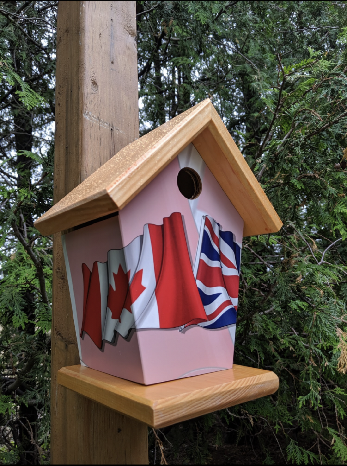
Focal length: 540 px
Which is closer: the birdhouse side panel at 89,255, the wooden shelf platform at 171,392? The wooden shelf platform
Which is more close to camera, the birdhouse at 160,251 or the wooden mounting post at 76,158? The birdhouse
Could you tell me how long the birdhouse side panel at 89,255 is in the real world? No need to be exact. Approximately 6 inches
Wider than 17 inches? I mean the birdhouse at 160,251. No
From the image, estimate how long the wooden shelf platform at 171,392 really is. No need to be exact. Approximately 8 inches
